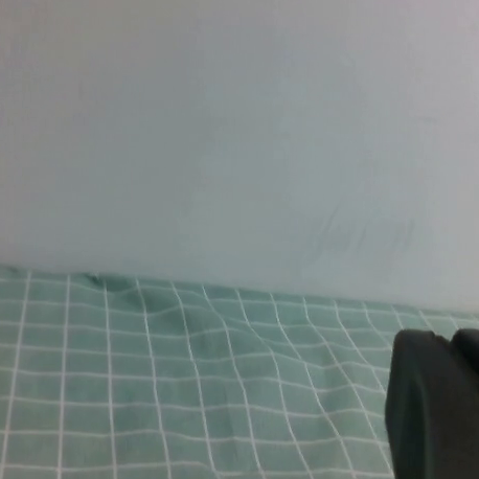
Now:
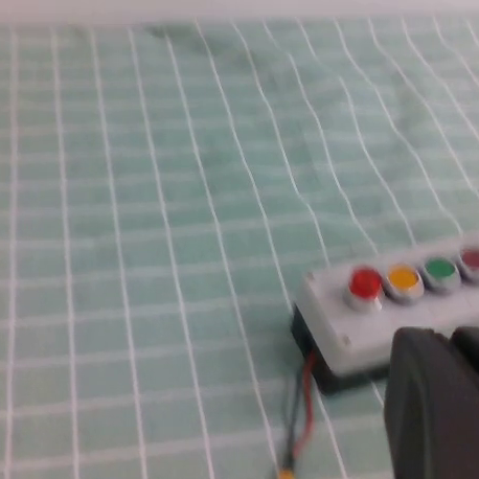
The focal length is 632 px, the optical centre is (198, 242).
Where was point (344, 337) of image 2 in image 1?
out of view
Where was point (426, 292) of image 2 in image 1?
out of view
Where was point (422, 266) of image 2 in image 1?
out of view
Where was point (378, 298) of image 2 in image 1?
out of view
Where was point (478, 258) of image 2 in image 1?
out of view
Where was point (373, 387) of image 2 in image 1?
out of view
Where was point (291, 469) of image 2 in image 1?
out of view
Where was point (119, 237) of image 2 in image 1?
out of view
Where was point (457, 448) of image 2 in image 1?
on the gripper
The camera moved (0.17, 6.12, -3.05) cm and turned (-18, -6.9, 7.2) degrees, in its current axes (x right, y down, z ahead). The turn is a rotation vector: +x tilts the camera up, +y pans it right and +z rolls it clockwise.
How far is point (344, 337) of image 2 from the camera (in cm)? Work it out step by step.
Same point in image 1: out of view, so can't triangulate
Depth ≈ 46.3 cm
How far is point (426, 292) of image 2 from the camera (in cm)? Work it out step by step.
Same point in image 1: out of view, so can't triangulate
Depth ≈ 49.3 cm
